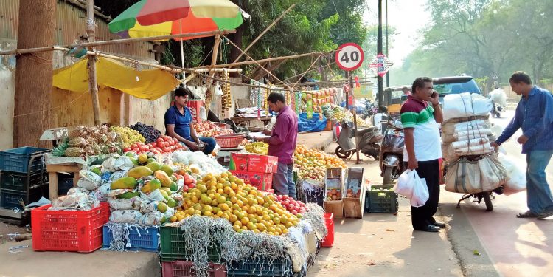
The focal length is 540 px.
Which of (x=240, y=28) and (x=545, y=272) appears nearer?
(x=545, y=272)

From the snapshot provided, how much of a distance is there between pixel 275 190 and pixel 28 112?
3.57m

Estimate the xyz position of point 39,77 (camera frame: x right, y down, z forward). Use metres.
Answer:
(-3.28, -0.84, 7.42)

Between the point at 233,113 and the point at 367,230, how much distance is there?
1301 centimetres

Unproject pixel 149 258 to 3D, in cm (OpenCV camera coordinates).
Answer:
(-120, 114, 507)

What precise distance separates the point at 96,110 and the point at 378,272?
4423mm

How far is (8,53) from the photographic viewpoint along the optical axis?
698cm

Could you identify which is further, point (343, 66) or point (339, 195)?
point (343, 66)

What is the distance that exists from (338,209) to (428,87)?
230cm

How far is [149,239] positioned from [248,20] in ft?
50.2

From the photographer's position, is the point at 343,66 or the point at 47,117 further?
the point at 343,66

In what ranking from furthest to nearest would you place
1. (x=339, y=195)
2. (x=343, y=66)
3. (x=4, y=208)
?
(x=343, y=66)
(x=339, y=195)
(x=4, y=208)

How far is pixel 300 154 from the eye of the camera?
397 inches

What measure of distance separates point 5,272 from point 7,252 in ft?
2.52

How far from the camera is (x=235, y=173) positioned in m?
7.02

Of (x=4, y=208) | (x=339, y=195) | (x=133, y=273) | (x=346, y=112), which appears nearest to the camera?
(x=133, y=273)

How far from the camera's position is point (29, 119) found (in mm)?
7414

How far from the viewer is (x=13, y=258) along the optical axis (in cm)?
506

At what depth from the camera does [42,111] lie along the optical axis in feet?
24.6

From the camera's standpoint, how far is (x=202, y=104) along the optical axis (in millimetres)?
14305

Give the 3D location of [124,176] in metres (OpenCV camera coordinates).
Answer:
(-1.63, 0.40, 5.74)

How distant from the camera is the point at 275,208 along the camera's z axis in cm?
560

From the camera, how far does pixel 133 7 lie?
945 centimetres
